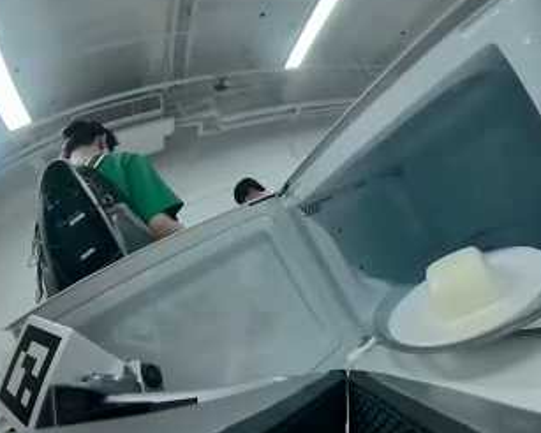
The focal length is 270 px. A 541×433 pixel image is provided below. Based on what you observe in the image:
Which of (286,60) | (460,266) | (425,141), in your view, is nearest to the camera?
(460,266)

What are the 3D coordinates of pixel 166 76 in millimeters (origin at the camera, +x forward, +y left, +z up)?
(2904, 1213, 1554)

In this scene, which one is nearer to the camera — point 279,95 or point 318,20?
point 318,20

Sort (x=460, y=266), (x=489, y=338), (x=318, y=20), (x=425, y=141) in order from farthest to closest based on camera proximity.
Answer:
1. (x=318, y=20)
2. (x=425, y=141)
3. (x=460, y=266)
4. (x=489, y=338)

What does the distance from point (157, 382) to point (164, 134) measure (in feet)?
10.83

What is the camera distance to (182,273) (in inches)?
11.38

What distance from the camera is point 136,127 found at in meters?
2.75

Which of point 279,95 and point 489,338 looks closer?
point 489,338

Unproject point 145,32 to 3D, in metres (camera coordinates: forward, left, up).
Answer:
(2.293, 1.253, 1.712)

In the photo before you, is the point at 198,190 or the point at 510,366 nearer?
the point at 510,366

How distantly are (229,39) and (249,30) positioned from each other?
0.813 ft

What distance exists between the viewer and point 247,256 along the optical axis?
0.32 m

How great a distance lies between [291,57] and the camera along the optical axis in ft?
9.08

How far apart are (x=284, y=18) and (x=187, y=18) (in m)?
1.23

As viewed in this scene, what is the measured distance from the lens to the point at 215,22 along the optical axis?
8.806 feet

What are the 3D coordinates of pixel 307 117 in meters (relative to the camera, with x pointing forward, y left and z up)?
(4.055, -0.527, 1.559)

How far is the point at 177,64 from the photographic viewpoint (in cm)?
280.3

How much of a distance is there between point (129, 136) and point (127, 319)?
9.956 feet

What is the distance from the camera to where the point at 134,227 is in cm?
78.3

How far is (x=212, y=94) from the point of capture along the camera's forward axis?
3.27m

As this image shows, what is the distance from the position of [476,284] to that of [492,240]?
0.633 ft

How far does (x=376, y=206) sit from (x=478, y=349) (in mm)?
281

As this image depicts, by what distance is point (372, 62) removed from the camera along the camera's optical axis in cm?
436.4
